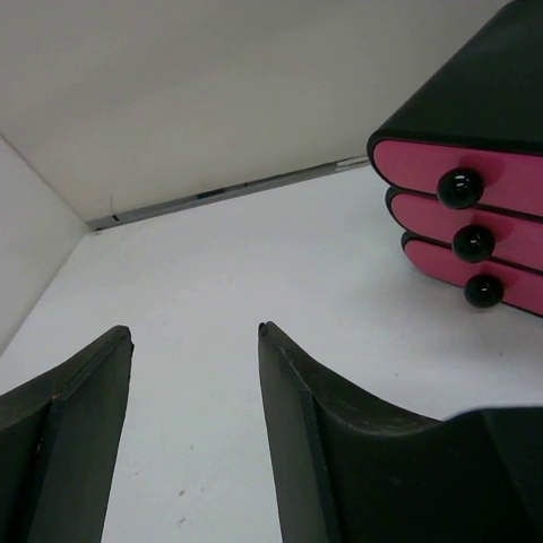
Along the gripper's pointing direction, the round black knob seen at (x=460, y=187) lies ahead of the fingertips by 6.5 inches.
With the gripper as reference, the round black knob seen at (x=460, y=187) sits to the right.
